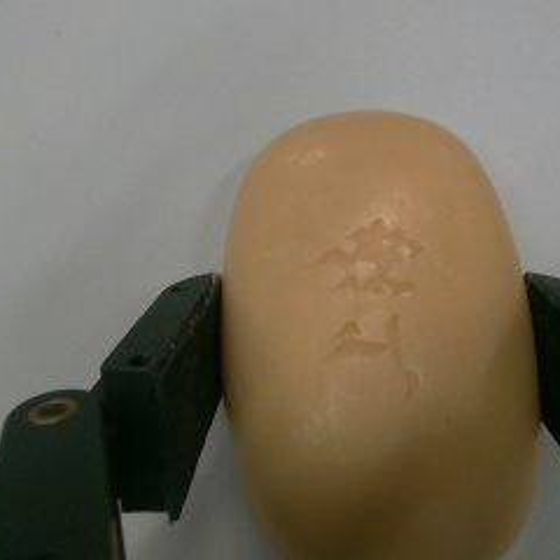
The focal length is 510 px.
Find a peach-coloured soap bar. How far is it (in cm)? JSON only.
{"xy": [381, 376], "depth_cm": 7.6}
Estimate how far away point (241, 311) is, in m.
0.085
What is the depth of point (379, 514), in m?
0.074
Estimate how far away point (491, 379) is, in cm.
7.9
